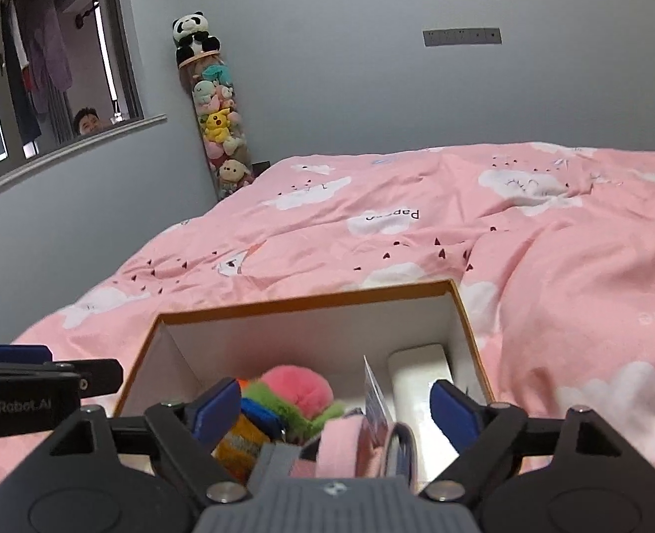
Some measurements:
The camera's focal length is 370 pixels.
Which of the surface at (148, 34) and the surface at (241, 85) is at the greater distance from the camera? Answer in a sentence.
Between the surface at (241, 85) and the surface at (148, 34), the one that lies farther from the camera is the surface at (241, 85).

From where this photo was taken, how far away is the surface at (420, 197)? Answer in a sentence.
From where the picture was taken, the surface at (420, 197) is about 0.761 meters away.

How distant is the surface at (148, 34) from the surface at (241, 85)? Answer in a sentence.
The surface at (241, 85) and the surface at (148, 34) are 0.709 meters apart.

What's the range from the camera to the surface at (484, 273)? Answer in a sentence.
Relative to the camera, the surface at (484, 273) sits at a depth of 0.439 meters.

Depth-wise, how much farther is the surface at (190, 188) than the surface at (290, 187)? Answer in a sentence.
The extra depth of the surface at (190, 188) over the surface at (290, 187) is 1.079 meters.

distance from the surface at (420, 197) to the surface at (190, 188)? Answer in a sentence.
The surface at (420, 197) and the surface at (190, 188) are 1.761 meters apart.

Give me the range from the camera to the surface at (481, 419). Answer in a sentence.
The camera is separated from the surface at (481, 419) by 0.090 meters.

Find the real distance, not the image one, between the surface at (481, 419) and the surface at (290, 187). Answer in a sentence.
A string stretched from the surface at (481, 419) to the surface at (290, 187) would measure 1.024 meters.

